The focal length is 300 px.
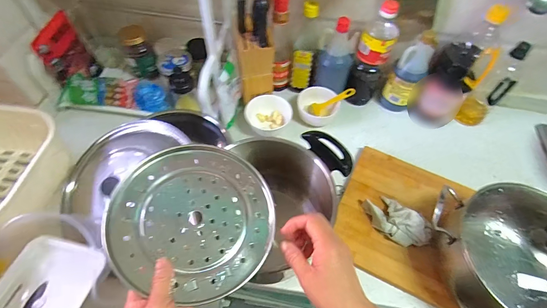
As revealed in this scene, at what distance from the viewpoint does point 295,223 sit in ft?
1.177

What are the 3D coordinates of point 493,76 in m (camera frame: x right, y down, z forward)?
(0.485, -0.171, 0.639)

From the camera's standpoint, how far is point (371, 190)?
0.652m

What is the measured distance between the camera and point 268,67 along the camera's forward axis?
0.665 metres

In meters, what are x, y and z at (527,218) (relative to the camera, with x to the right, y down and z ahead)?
(0.427, 0.107, 0.478)

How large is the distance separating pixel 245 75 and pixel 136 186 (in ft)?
1.333

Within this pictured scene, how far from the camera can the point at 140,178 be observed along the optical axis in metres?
0.371

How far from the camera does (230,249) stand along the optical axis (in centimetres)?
35.4

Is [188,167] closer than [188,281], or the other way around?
[188,281]

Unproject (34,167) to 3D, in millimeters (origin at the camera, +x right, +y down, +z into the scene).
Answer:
(-426, 25, 545)

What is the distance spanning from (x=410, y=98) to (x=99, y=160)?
2.368 feet

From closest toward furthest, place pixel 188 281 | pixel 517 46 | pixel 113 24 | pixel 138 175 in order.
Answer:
pixel 188 281 → pixel 138 175 → pixel 517 46 → pixel 113 24

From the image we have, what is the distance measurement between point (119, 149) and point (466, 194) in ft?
2.371

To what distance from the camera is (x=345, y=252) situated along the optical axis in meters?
0.325

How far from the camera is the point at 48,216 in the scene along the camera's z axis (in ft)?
1.713

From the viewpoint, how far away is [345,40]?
0.671 meters

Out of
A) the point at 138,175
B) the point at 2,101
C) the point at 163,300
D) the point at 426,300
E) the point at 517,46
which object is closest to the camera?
the point at 163,300

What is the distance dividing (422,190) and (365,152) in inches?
5.89

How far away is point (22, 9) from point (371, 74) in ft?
2.518

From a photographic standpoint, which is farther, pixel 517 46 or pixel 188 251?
pixel 517 46

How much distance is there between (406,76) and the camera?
2.360 ft

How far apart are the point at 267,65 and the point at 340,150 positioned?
0.264m

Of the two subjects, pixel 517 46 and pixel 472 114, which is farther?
pixel 472 114
